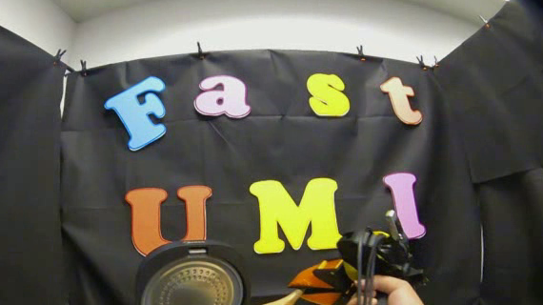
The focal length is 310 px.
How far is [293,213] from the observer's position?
3.570 feet

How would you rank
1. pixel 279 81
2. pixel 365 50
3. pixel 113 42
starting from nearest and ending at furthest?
pixel 279 81 < pixel 365 50 < pixel 113 42

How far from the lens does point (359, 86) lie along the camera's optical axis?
1347 mm

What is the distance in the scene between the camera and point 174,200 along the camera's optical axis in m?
1.021

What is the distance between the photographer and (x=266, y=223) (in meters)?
1.055

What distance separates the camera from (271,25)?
1.720 m

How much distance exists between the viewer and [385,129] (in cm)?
126.2

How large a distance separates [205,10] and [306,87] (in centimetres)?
123.4

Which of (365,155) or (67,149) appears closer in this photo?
(67,149)

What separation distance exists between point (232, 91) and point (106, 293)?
102.1 centimetres

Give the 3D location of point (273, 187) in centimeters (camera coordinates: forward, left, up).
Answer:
(111.6, -0.9, -14.3)

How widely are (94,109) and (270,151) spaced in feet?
2.411

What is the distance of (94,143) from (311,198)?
86.0 cm

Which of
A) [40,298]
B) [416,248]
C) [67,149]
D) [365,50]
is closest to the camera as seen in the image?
[40,298]

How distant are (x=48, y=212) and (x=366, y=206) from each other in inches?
46.24

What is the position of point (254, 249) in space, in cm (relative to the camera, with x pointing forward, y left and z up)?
(100.8, 5.1, -37.9)

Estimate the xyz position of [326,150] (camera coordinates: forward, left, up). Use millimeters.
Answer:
(1202, -218, 19)

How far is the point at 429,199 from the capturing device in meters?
1.164

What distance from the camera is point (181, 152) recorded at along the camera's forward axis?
1101 mm

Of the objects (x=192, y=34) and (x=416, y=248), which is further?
(x=192, y=34)

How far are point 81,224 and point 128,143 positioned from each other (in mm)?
397

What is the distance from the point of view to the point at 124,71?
119.2 cm

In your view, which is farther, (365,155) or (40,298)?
(365,155)
